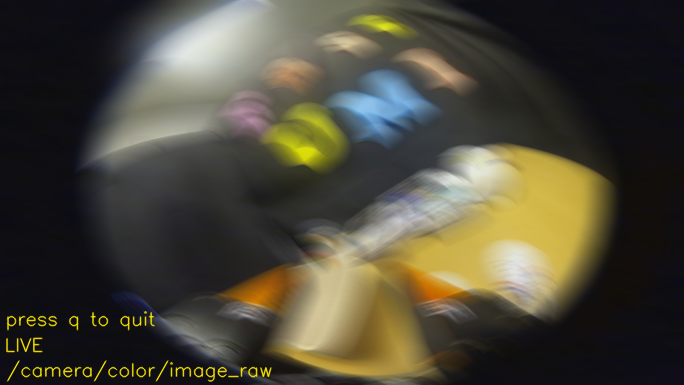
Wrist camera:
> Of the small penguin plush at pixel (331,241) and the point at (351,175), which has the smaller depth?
the small penguin plush at pixel (331,241)
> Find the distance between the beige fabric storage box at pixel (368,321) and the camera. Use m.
0.259 metres
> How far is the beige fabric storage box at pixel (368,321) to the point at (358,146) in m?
0.811 metres
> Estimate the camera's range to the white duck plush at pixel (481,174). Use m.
0.381 metres
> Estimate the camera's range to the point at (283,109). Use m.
0.851 metres
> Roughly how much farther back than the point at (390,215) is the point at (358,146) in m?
0.197 metres
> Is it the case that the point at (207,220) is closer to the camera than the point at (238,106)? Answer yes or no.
yes
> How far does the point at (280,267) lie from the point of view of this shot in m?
1.031 metres
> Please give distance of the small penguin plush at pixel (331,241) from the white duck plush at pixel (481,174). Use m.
0.581 metres
